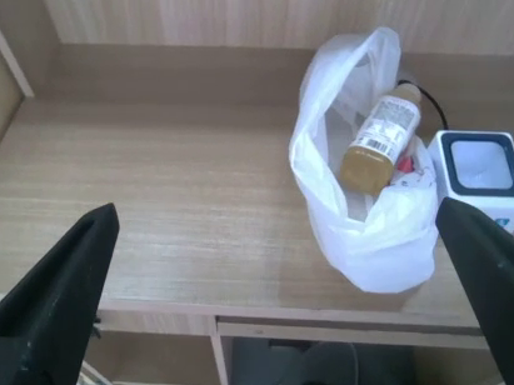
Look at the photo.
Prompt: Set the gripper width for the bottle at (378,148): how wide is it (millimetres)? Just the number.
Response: 50

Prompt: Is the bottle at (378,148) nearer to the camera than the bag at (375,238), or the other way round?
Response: bag

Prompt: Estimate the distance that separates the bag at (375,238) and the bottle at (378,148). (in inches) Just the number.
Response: 6

